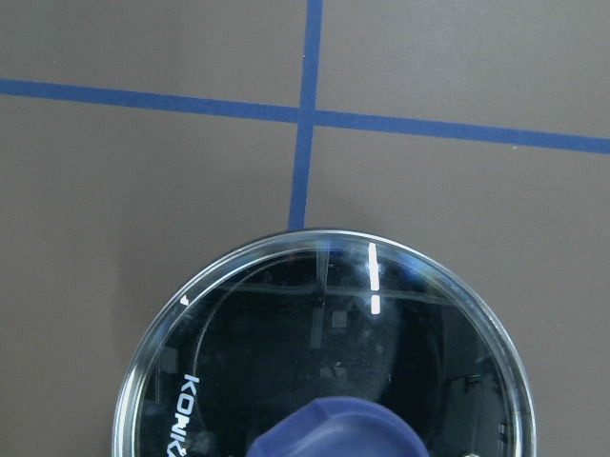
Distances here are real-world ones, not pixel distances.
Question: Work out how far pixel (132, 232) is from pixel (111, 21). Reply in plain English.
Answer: approx 137 mm

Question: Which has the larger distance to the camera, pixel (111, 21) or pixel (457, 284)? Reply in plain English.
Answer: The more distant is pixel (111, 21).

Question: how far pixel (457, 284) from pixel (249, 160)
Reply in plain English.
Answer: I'd say 145 mm.

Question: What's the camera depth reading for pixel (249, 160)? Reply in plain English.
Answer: 281 mm or so.

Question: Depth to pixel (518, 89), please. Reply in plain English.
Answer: 286 mm from the camera.

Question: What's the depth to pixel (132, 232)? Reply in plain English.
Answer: I'd estimate 277 mm.

